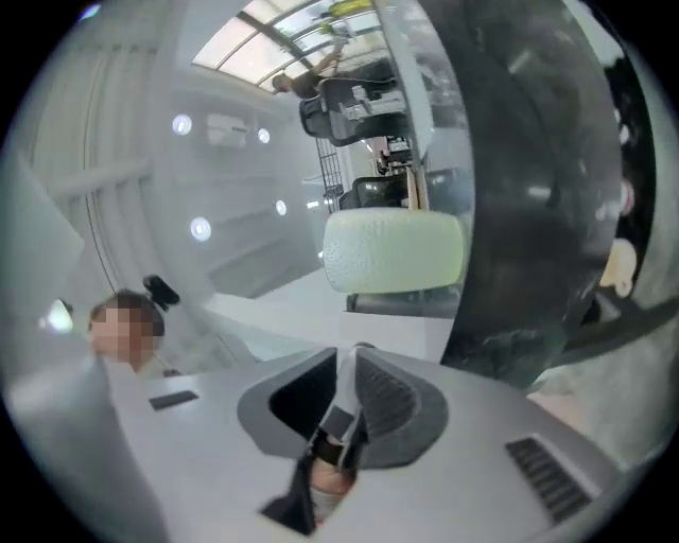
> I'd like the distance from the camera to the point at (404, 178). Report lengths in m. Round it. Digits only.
1.10
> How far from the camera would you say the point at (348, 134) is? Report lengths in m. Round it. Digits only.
0.76
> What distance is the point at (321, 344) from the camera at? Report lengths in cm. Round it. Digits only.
68
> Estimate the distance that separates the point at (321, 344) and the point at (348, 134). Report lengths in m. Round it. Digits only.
1.12
